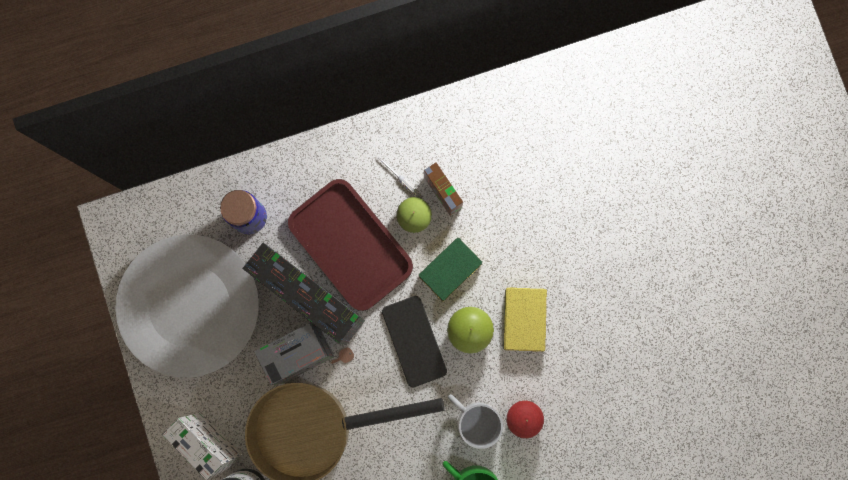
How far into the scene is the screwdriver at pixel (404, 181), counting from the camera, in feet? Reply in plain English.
The image puts the screwdriver at pixel (404, 181) at a depth of 6.5 feet.
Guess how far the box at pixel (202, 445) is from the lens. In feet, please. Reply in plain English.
The range from the camera to the box at pixel (202, 445) is 5.8 feet.
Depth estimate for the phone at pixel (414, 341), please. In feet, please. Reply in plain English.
In this image, the depth of the phone at pixel (414, 341) is roughly 6.4 feet.
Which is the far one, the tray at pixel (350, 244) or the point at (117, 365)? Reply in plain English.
Out of the tray at pixel (350, 244) and the point at (117, 365), the one further from the camera is the point at (117, 365).
